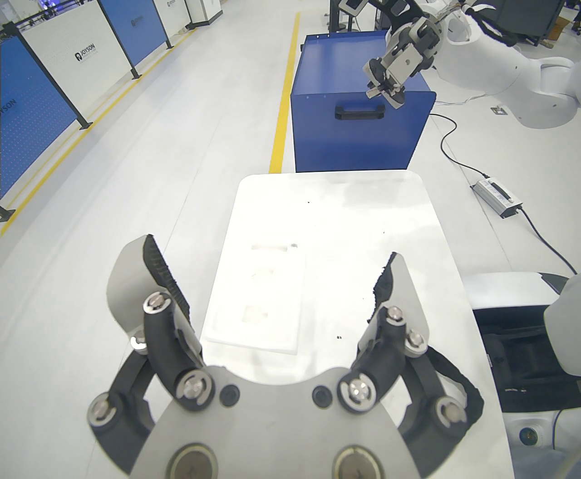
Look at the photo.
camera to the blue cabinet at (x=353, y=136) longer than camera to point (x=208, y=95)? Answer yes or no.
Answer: no
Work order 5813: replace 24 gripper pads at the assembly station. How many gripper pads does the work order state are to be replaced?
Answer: The work order states that 24 gripper pads are to be replaced.
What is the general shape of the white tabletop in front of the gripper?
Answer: Rectangular with rounded corners
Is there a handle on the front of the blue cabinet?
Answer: Yes, there is a dark handle on the front of the blue cabinet.
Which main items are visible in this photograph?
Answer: The photograph shows a two-fingered gripper, a white table, a blue cabinet, a white robotic arm, partition panels and yellow floor lines.
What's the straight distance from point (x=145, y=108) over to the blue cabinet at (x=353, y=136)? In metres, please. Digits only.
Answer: 3.08
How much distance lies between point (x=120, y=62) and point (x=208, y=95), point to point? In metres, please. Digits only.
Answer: 1.90
